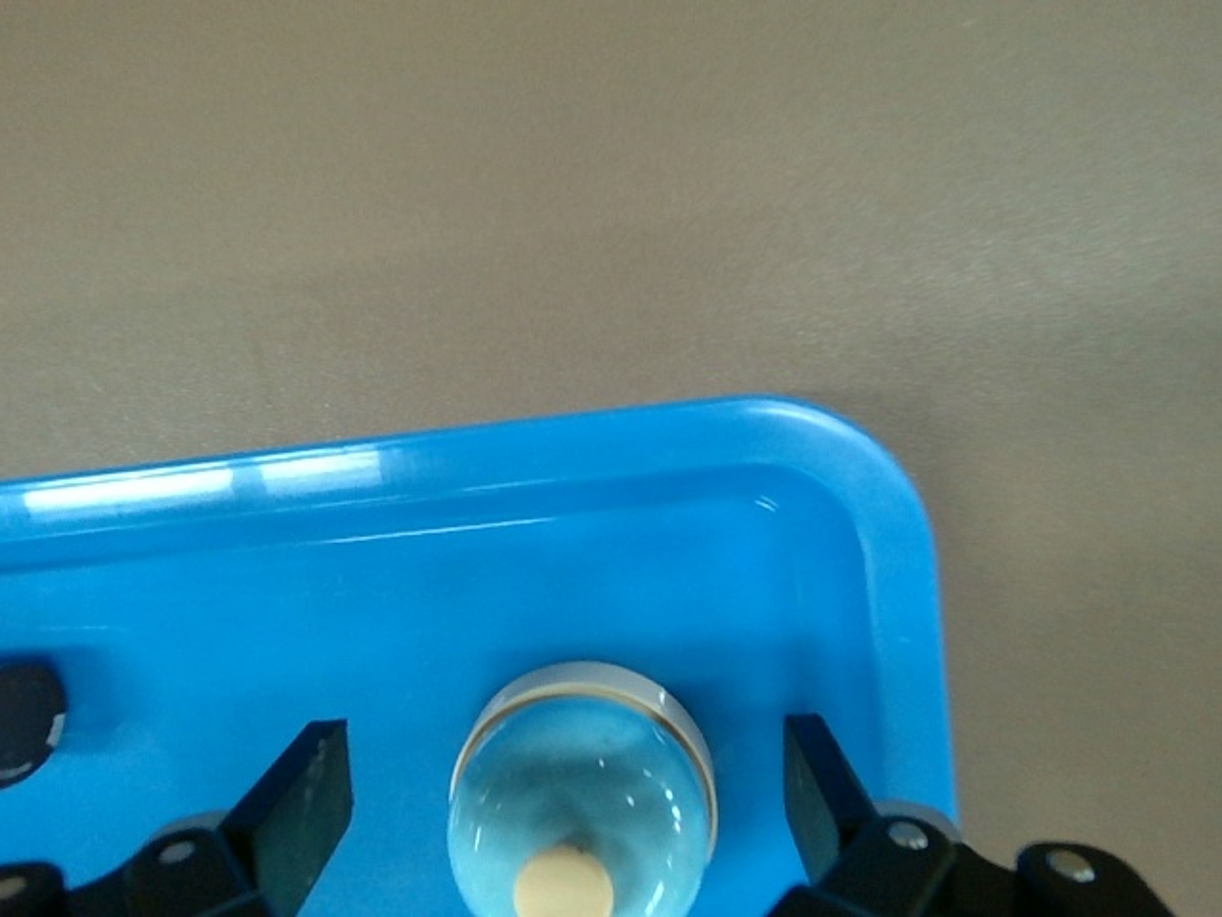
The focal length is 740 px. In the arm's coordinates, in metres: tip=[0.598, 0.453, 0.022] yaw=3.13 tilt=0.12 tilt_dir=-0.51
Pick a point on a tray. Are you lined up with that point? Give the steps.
Tray: pixel (732, 549)
Going straight down, the gripper lands at: (566, 730)
Error right in the picture ≈ 0.038 m
Error up in the picture ≈ 0.036 m
Picture right, in the arm's axes = (cos(yaw), sin(yaw)) = (cos(3.13), sin(3.13)) = (-1.000, 0.012)
Picture up, in the arm's axes = (-sin(yaw), cos(yaw)) = (-0.012, -1.000)
Move = error right × picture right + error up × picture up = 0.038 × (-1.000, 0.012) + 0.036 × (-0.012, -1.000) = (-0.038, -0.036) m
New position = tip + move = (0.598, 0.453) + (-0.038, -0.036) = (0.560, 0.417) m
Length of the move = √((-0.038)² + (-0.036)²) = 0.052 m
Lined up (within 0.02 m)? 0.052 ≥ 0.02, so no
